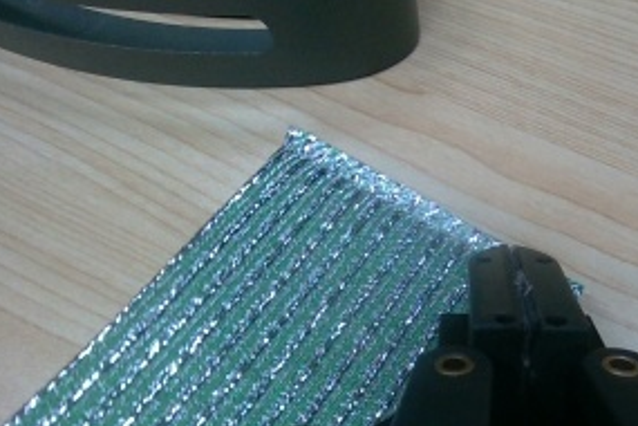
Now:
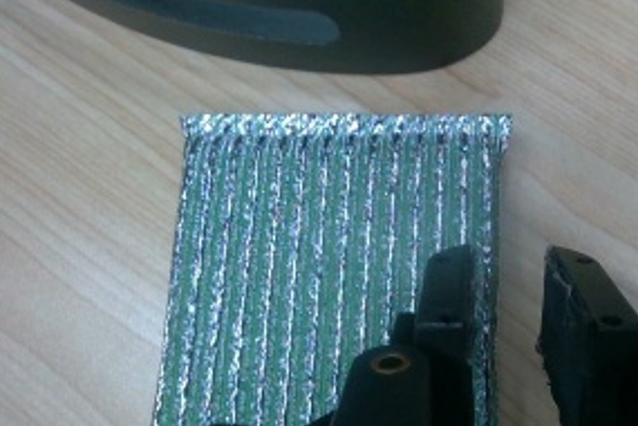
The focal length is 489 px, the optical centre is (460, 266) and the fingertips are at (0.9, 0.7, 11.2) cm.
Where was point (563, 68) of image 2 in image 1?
[478, 68]
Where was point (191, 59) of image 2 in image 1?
[130, 87]
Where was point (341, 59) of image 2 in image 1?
[275, 70]
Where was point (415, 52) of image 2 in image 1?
[344, 59]
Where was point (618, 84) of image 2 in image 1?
[529, 76]
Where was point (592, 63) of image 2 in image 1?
[503, 63]
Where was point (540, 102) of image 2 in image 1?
[462, 94]
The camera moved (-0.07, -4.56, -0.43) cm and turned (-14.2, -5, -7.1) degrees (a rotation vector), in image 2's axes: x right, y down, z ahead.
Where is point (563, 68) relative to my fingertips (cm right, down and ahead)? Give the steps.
In image 1: (478, 68)
Lens distortion: small
Corrected for the turn = (478, 68) rotated by (14.2, 5, 7.1) degrees = (564, -88)
Shift in y = -88 - 68 = -156 px
Pixels from centre = -88 - 266 = -354 px
Depth = (focal length * move down - pixels from centre * move ahead) / shift = (489 * (-4.56) - (-354) * (-0.43)) / (-156) = (-2229.84 - 152.22) / (-156) = -2382.06 / (-156) = 15.3 cm
Right of the camera = (x - centre x) * depth / focal length = (563 - 460) * 15.3 / 489 = 3.2 cm
Down from the camera = (y - centre y) * depth / focal length = (68 - 266) * 15.3 / 489 = -6.2 cm
From the fingertips = (right, down, depth) - fingertips = (3.2, -6.2, 15.3) - (0.9, 0.7, 11.2) = (2.3, -6.9, 4.1) cm
If I closed now, would that point be between the fingertips? no
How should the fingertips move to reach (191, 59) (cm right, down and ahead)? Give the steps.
In image 1: (130, 87)
Lens distortion: small
Corrected for the turn = (130, 87) rotated by (14.2, 5, 7.1) degrees = (182, -95)
Shift in y = -95 - 59 = -154 px
Pixels from centre = -95 - 266 = -361 px
Depth = (focal length * move down - pixels from centre * move ahead) / shift = (489 * (-4.56) - (-361) * (-0.43)) / (-154) = (-2229.84 - 155.23) / (-154) = -2385.07 / (-154) = 15.5 cm
Right of the camera = (x - centre x) * depth / focal length = (191 - 460) * 15.5 / 489 = -8.5 cm
Down from the camera = (y - centre y) * depth / focal length = (59 - 266) * 15.5 / 489 = -6.6 cm
From the fingertips = (right, down, depth) - fingertips = (-8.5, -6.6, 15.5) - (0.9, 0.7, 11.2) = (-9.4, -7.3, 4.3) cm
If I closed now, would that point be between the fingertips? no
